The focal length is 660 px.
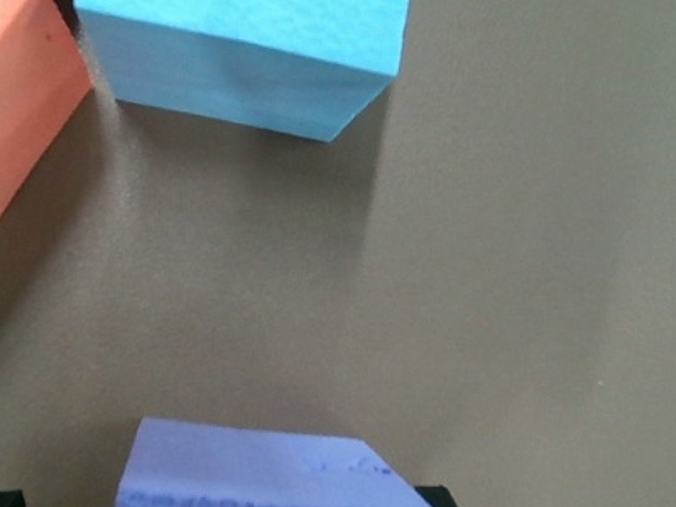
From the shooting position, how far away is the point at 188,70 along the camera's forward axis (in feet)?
0.441

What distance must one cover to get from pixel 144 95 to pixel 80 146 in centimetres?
2.3

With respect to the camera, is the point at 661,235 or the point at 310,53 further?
the point at 661,235

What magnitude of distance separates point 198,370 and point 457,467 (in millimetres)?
76

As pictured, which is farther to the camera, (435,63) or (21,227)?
(435,63)

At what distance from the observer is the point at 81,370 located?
0.162 meters

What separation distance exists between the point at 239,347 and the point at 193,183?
4.5cm

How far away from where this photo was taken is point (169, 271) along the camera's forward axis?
0.167m

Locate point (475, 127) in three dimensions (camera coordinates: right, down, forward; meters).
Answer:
(0.038, -0.035, 0.187)

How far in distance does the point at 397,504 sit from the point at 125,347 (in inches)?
3.15

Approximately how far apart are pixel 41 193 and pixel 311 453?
0.094 m

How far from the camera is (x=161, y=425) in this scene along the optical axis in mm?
159

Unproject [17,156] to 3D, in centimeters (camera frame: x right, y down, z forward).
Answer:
(-7.5, -2.3, 14.7)

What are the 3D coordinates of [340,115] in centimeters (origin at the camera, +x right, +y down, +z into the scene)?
(0.0, -3.1, 14.9)

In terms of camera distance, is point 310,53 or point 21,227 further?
point 21,227

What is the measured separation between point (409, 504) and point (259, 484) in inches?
1.16

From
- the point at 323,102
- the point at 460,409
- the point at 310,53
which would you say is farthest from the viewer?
the point at 460,409

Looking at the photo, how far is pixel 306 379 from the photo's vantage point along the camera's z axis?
17.4cm

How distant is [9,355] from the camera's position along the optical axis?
15.8 centimetres

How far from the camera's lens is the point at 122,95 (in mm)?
161

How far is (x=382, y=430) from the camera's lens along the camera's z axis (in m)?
0.179

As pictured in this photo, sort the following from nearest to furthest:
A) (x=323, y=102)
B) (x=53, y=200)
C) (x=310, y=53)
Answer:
(x=310, y=53), (x=323, y=102), (x=53, y=200)

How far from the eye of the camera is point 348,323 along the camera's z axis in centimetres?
17.7
